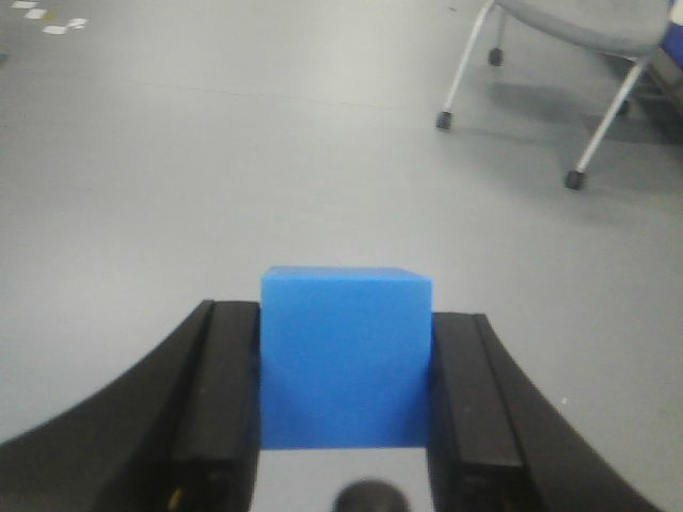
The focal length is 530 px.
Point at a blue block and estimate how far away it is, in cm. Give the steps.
Pixel: (347, 331)
Endpoints: (261, 357), (429, 357)
Apparent span = 429 - 261 = 168 px
Real span ≈ 4.1 cm
Distance = focal length · real span / apparent span = 530 · 4.1 / 168 = 12.9 cm
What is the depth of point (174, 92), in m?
1.685
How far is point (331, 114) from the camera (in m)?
1.713
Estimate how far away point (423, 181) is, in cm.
156.9
